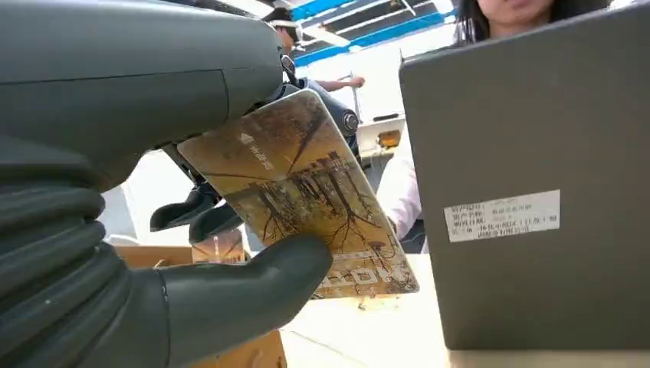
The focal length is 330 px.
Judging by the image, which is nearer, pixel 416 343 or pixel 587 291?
pixel 587 291

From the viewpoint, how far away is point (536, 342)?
25.3 centimetres

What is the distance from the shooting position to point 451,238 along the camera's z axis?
0.218 metres

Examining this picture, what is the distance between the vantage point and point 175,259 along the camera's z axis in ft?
0.925

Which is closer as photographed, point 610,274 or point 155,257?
point 610,274

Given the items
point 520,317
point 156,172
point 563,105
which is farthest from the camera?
point 156,172

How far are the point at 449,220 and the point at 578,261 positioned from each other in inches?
3.49

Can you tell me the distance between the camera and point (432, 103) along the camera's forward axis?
0.594ft

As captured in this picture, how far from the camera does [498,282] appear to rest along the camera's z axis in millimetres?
230

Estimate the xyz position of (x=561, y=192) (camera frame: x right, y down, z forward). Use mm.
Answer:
(136, 4, 190)

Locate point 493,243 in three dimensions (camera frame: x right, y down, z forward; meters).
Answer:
(0.107, 0.038, 0.215)

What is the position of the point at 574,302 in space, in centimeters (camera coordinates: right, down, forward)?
(17.1, 8.2, 22.8)

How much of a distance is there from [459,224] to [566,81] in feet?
0.321

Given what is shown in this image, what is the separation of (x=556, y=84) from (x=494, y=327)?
0.185m

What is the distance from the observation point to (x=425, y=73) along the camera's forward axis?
175mm

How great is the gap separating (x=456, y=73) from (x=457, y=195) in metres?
0.072

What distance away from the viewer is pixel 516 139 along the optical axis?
0.181 meters

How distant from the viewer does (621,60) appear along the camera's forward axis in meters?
0.156

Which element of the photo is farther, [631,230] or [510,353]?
[510,353]

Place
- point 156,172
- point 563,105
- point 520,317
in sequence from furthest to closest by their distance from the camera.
1. point 156,172
2. point 520,317
3. point 563,105

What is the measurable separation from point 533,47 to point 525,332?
0.682 ft

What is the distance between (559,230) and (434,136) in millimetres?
101

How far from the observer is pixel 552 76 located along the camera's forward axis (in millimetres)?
164
